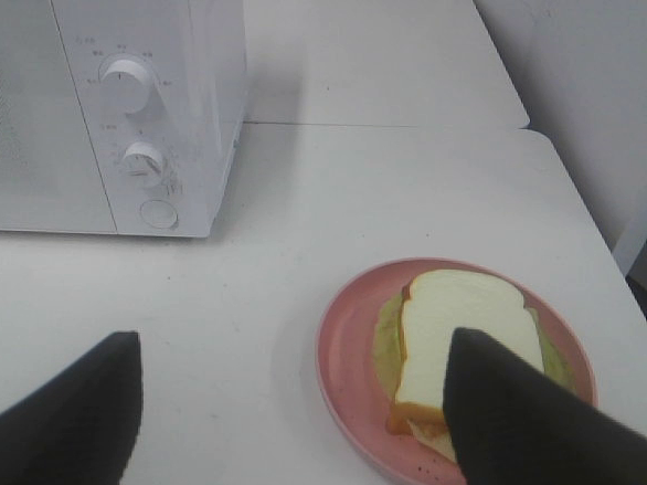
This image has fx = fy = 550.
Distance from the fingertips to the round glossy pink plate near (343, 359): 339 millimeters.
